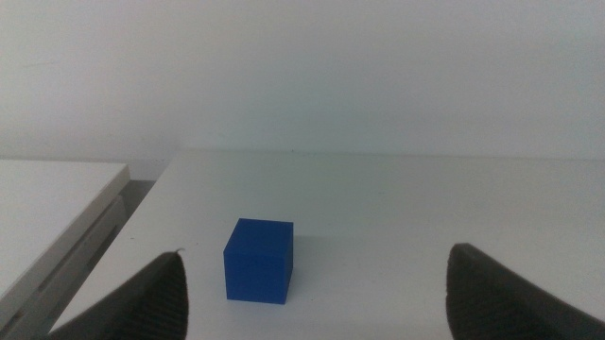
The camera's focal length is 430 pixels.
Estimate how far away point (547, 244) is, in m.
0.446
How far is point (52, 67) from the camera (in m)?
0.605
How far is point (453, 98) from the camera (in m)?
0.601
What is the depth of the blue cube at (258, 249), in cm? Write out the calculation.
Physical size ≈ 7.0 cm
Edges: (254, 302), (261, 220)
Apparent size = √((261 - 254)² + (302 - 220)²) = 82 px
Distance = focal length × physical size / apparent size = 430 × 7.0 / 82 = 36.7 cm
